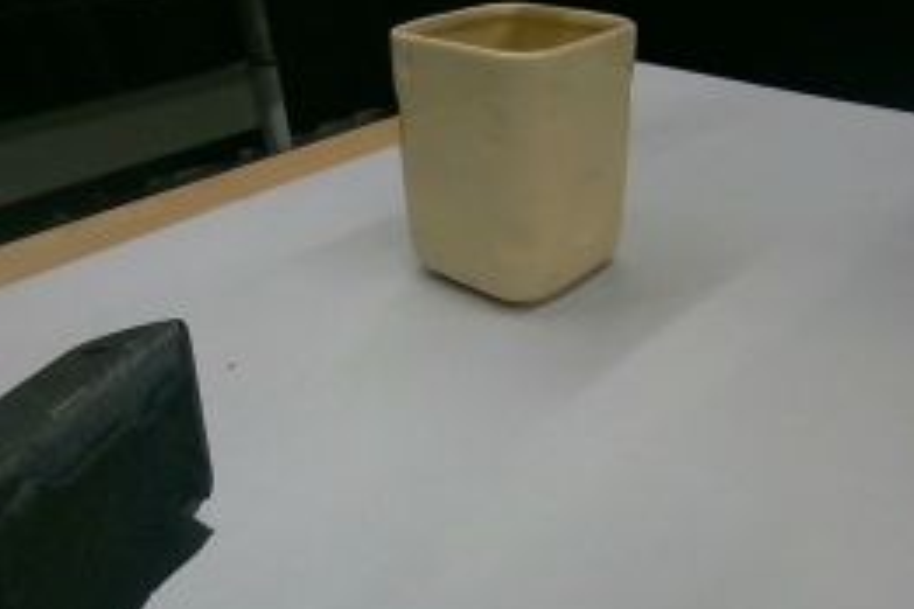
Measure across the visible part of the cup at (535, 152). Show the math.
True size ≈ 9.7 cm
Endpoints: (400, 152), (625, 152)
Apparent size = 625 − 400 = 225 px
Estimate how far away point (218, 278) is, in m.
0.37
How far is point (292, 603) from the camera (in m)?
0.22
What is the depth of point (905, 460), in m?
0.26
